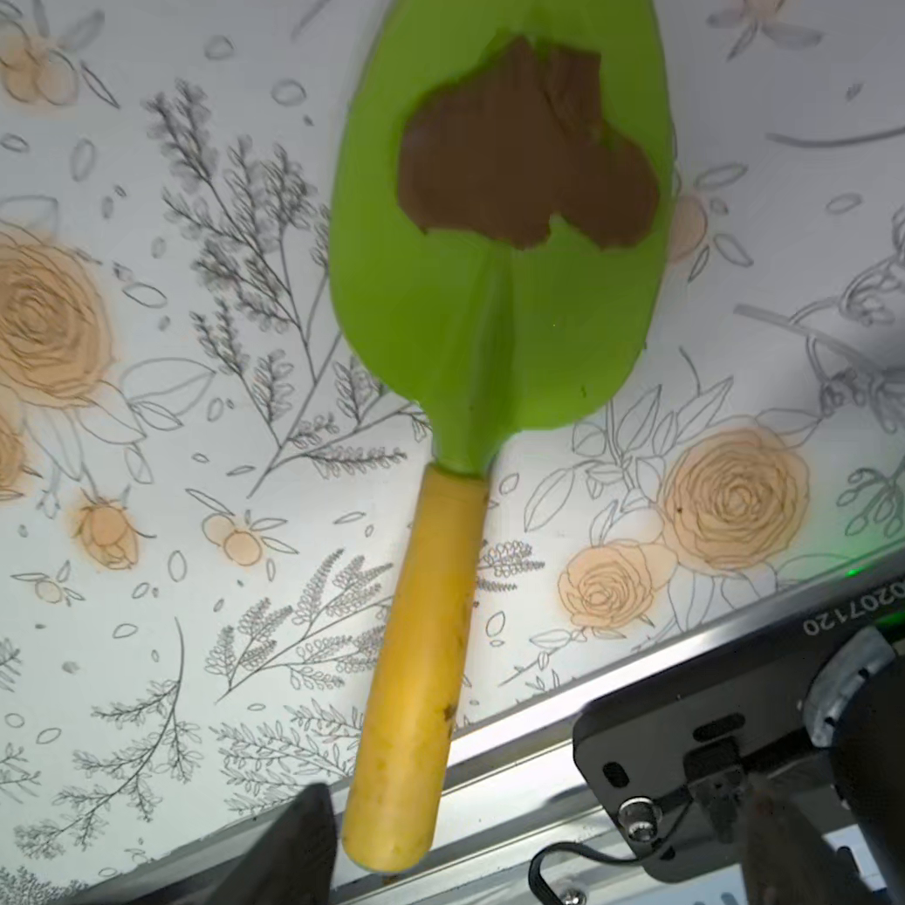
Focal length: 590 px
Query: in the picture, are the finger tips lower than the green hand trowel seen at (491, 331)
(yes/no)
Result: Yes.
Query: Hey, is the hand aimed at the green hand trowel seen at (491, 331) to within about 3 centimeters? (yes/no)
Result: No.
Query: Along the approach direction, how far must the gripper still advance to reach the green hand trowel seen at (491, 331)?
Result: 68 millimeters.
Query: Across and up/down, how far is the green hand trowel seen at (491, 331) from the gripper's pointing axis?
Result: Left 10 millimeters; up 57 millimeters.
